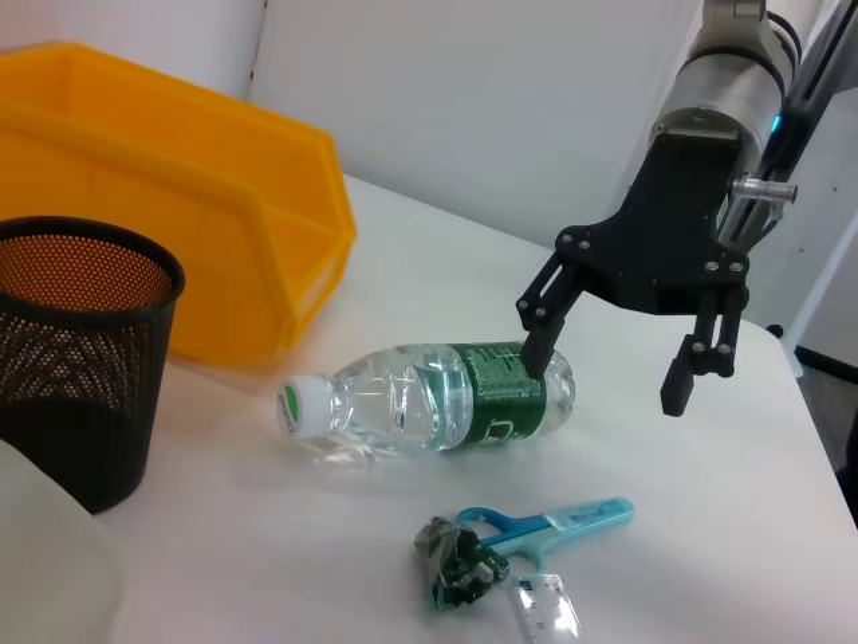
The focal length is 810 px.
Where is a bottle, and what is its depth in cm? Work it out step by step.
Position in the image: (429, 397)
Edges: (424, 344), (426, 450)
Size in pixels = √((426 − 424)² + (450 − 344)²) = 106 px
Actual size ≈ 5.9 cm
Depth = focal length × actual size ÷ size in pixels = 810 × 5.9 ÷ 106 = 45.1 cm
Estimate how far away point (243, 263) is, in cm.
43.6
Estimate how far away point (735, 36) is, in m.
0.491
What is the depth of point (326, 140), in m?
0.529
